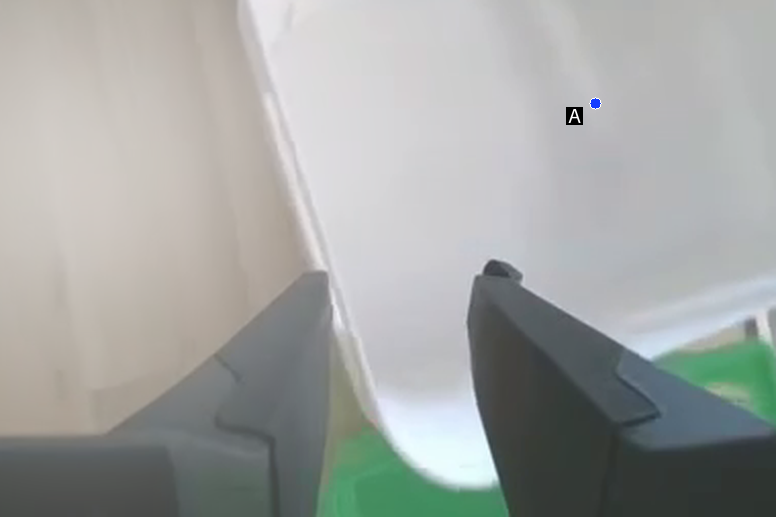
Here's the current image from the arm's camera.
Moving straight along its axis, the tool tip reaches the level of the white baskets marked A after 7.1 inches.
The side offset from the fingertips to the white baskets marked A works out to 3.8 inches right.
